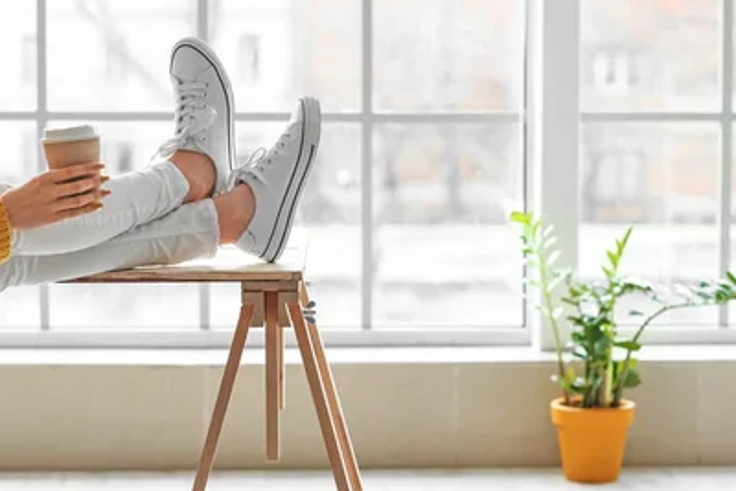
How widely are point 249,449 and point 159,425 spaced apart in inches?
10.5

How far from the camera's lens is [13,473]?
4453 mm

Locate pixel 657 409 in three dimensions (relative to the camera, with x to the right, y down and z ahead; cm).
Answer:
(84, 48, 454)

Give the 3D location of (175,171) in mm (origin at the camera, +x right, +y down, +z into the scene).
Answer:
(-351, -134, 2876)

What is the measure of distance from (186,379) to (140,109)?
87 cm

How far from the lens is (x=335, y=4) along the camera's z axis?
4.77 m

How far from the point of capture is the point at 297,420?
14.7ft

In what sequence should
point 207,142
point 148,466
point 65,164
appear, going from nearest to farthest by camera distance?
point 65,164 → point 207,142 → point 148,466

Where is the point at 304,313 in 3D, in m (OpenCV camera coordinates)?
(-0.12, 0.13, 2.88)

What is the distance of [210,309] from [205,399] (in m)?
0.39

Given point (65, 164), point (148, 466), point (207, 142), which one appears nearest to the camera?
point (65, 164)

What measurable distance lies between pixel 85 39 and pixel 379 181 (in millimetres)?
985

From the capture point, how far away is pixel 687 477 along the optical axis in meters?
4.38

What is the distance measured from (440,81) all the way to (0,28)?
1.34 metres

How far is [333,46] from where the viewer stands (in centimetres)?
478

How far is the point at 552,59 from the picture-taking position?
462 cm

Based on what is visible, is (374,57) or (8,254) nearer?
(8,254)

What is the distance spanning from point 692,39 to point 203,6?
4.89 feet

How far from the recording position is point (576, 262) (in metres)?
4.65

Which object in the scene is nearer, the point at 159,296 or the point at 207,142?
the point at 207,142

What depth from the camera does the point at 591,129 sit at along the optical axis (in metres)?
4.79

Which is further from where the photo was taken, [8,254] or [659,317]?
[659,317]

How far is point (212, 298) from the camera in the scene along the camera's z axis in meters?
4.78
